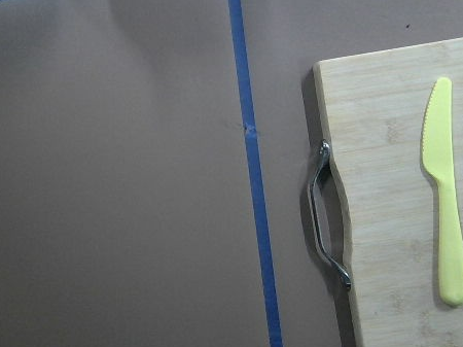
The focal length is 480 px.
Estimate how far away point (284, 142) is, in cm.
38.7
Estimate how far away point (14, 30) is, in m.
0.391
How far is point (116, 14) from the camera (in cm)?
39.1
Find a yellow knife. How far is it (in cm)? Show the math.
Location: (442, 199)
Edge pixels: (433, 85), (453, 306)
Span in pixels = sqrt((453 - 433)^2 + (306 - 85)^2) = 222 px
True span: about 17.0 cm
Depth = focal length * true span / span in pixels = 480 * 17.0 / 222 = 36.8 cm
